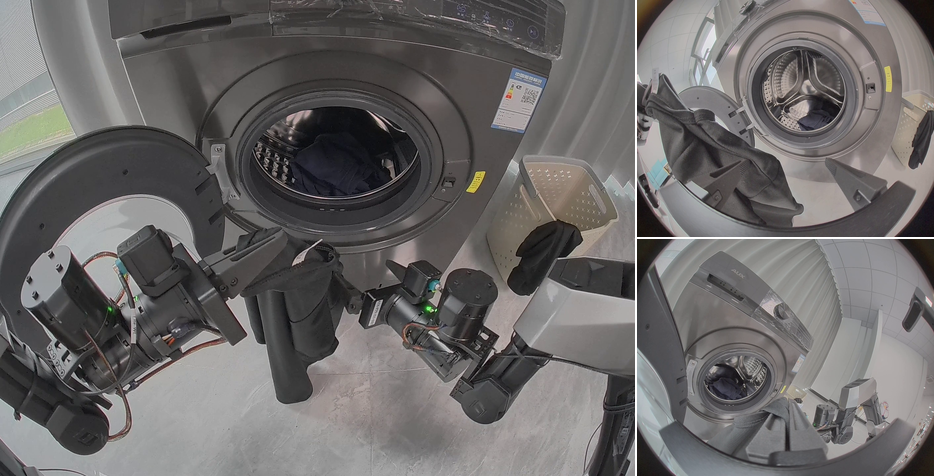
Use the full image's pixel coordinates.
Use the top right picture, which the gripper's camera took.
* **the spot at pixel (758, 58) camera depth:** 176 mm
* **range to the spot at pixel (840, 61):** 116 mm
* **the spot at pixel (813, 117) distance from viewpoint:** 414 mm
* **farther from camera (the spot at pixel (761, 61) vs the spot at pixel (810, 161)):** the spot at pixel (810, 161)
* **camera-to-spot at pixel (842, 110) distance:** 217 mm
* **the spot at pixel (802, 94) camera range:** 461 mm
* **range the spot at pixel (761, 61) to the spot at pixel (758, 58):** 11 mm
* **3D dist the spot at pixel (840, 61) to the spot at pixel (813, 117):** 320 mm
